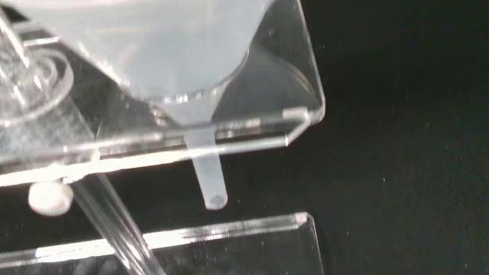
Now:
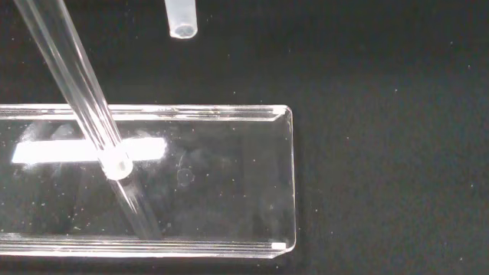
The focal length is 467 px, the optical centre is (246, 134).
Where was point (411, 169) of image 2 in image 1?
[434, 262]
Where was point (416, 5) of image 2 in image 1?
[410, 94]
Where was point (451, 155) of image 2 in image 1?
[468, 242]
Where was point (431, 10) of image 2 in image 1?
[424, 97]
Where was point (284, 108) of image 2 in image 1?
[306, 215]
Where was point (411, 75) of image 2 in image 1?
[417, 165]
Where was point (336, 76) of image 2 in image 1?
[349, 176]
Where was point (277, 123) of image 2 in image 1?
[302, 231]
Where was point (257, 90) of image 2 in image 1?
[278, 199]
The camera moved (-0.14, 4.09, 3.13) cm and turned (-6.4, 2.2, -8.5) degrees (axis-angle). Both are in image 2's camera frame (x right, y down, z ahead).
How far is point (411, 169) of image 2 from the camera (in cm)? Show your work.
Match in image 1: (434, 262)
Lens distortion: small
With the camera's turn undone = (434, 262) rotated by (6.4, -2.2, 8.5) degrees = (393, 230)
Disparity in y = 230 - 169 = 61 px
Pixels from centre = 230 - 134 = 96 px
Depth = (focal length · move down - pixels from centre · move ahead) / disparity = (467 · 4.09 - 96 · 3.13) / 61 = (1910.03 - 300.48) / 61 = 1609.55 / 61 = 26.4 cm
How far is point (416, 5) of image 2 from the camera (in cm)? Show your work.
Match in image 1: (410, 94)
Lens distortion: small
With the camera's turn undone = (410, 94) rotated by (6.4, -2.2, 8.5) degrees = (400, 65)
Disparity in y = 65 - 5 = 60 px
Pixels from centre = 65 - 134 = -69 px
Depth = (focal length · move down - pixels from centre · move ahead) / disparity = (467 · 4.09 - (-69) · 3.13) / 60 = (1910.03 - (-215.97)) / 60 = 2126 / 60 = 35.4 cm
